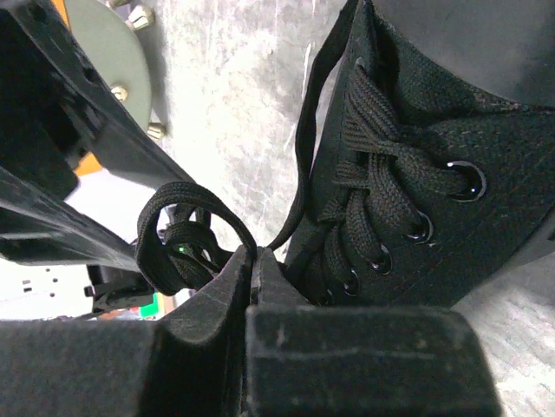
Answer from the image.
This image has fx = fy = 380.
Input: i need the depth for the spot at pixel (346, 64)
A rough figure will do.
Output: 12 cm
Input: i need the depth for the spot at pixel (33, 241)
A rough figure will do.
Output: 20 cm
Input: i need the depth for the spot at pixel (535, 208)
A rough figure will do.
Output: 8 cm
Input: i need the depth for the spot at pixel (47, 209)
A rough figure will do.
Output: 16 cm
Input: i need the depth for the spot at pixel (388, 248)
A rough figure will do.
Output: 10 cm
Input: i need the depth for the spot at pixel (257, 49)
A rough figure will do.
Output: 24 cm
